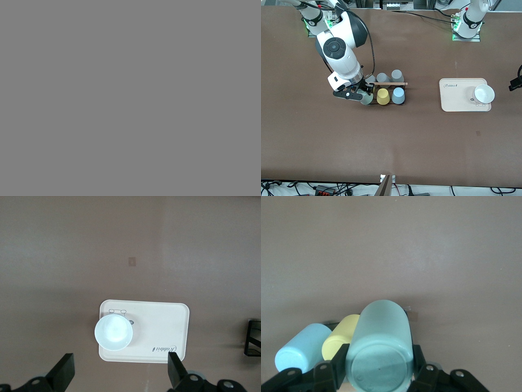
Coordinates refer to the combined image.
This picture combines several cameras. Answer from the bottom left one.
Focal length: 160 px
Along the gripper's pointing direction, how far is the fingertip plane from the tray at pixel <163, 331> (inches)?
I'd say 15.1 inches.
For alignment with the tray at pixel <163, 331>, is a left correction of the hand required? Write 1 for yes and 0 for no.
0
